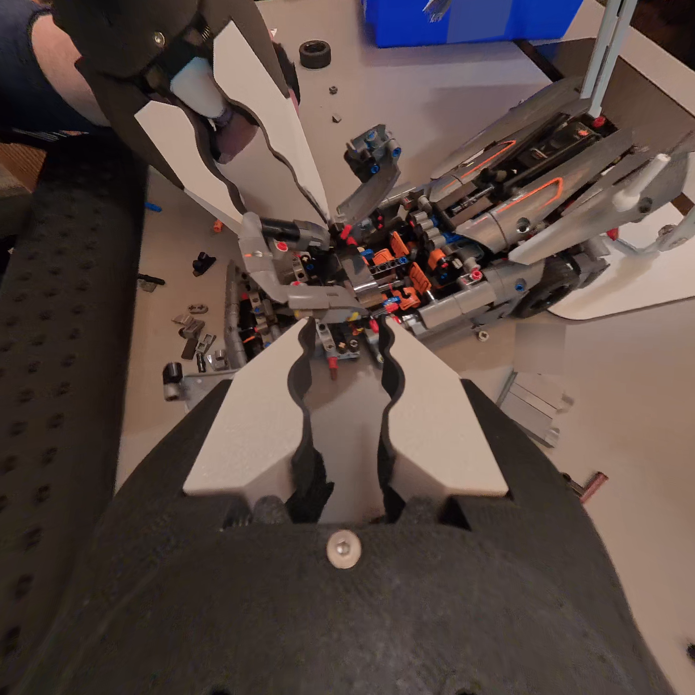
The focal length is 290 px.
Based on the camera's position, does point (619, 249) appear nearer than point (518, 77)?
Yes

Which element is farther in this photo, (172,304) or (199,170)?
(172,304)

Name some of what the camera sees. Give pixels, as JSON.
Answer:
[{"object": "bin", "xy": [470, 19]}]

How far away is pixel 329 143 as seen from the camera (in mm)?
331

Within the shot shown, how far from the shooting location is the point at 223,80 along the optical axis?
157 mm

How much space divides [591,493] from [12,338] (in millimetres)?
402

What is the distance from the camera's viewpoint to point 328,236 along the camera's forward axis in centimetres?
19.5

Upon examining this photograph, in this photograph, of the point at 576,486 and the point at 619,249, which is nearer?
the point at 576,486

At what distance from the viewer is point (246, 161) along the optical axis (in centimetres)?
32.1

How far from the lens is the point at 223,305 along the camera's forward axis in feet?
0.803

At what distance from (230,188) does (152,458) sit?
16.4cm

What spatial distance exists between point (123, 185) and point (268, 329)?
0.754 ft

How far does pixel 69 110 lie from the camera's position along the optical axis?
0.251 meters

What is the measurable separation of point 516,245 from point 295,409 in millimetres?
176

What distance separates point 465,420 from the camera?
0.260ft

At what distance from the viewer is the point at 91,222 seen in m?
0.259

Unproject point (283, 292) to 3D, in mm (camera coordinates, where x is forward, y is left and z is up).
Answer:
(150, 33, 28)

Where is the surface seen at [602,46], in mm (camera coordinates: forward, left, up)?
(224, -197, 232)
